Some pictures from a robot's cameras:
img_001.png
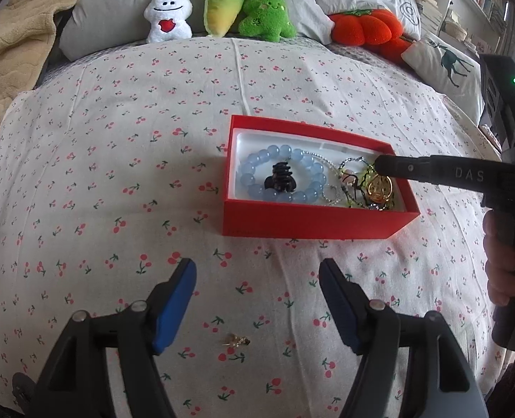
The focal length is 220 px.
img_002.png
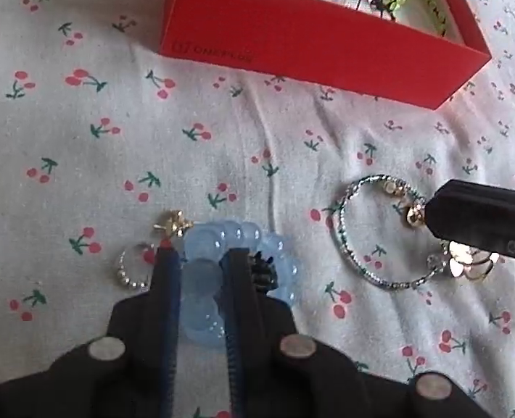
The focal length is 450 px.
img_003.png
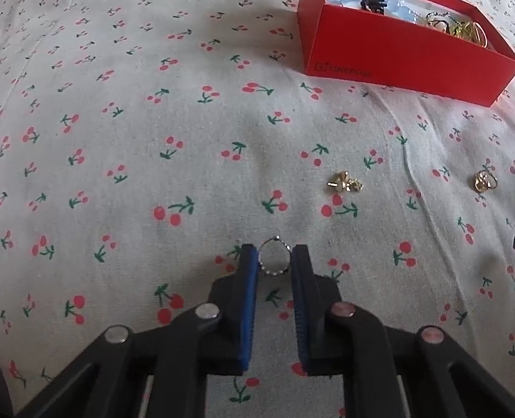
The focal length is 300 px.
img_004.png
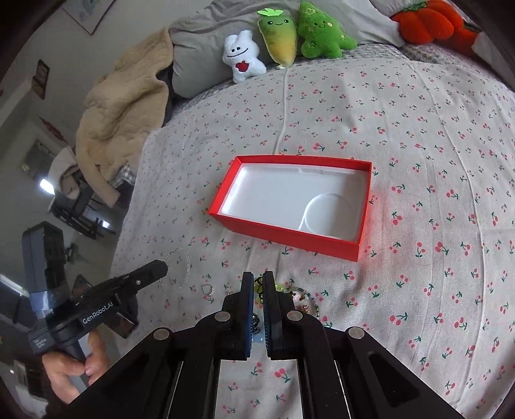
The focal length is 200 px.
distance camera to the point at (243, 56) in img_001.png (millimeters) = 318
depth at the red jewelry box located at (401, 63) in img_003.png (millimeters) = 166
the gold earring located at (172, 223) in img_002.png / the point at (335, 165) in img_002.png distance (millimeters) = 87
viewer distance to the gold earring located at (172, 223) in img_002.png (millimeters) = 175
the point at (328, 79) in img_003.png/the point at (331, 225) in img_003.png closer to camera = point at (331, 225) in img_003.png
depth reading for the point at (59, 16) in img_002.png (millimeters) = 188
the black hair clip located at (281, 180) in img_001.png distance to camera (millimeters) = 160
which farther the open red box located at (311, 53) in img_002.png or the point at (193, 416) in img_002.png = open red box located at (311, 53) in img_002.png
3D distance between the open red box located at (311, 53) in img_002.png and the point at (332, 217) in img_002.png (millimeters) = 81
